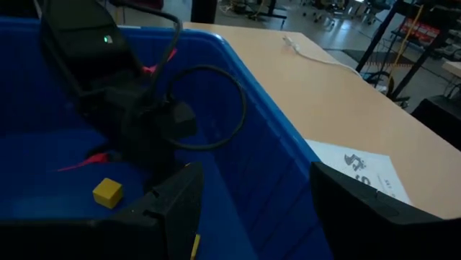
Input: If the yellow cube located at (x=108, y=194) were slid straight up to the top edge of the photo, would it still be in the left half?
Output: yes
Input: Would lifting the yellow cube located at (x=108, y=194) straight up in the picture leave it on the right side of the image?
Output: no
